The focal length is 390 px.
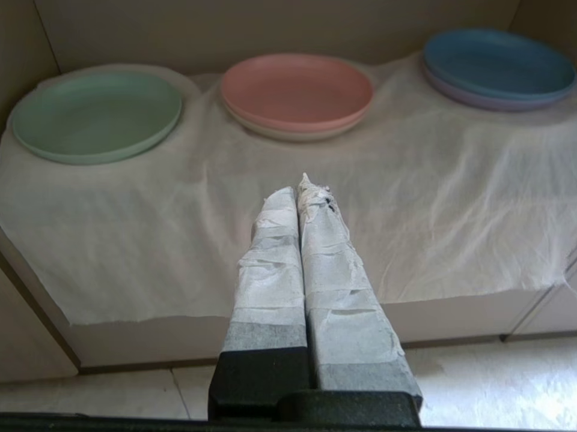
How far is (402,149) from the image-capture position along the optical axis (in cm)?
45.8

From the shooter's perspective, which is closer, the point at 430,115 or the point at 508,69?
the point at 430,115

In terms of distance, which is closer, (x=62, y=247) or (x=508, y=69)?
(x=62, y=247)

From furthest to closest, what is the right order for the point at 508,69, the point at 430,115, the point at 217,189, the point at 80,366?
the point at 80,366 > the point at 508,69 > the point at 430,115 > the point at 217,189

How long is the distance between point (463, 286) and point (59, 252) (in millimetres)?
540

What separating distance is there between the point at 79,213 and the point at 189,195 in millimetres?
127

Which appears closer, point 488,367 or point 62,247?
point 62,247

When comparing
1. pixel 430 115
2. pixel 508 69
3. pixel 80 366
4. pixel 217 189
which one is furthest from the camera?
pixel 80 366

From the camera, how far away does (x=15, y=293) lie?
475mm

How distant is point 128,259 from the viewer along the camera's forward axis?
0.470m

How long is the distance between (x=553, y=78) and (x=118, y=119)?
56.8 centimetres

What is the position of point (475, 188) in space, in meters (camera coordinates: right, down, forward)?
(0.221, -0.032, 0.469)

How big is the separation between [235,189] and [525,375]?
2.223 ft

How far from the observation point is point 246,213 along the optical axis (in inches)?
17.32

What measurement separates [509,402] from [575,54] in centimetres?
57.9

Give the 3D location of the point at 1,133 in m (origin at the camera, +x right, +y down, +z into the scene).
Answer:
(-0.355, -0.102, 0.452)

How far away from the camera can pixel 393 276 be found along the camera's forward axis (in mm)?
532

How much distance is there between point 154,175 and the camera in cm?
41.3

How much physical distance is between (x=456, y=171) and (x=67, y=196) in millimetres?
440

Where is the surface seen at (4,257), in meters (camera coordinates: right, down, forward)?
(-0.344, 0.051, 0.443)

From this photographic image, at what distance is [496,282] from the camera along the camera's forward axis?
573mm

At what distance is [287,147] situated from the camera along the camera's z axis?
17.27 inches

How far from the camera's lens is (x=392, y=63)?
580 mm
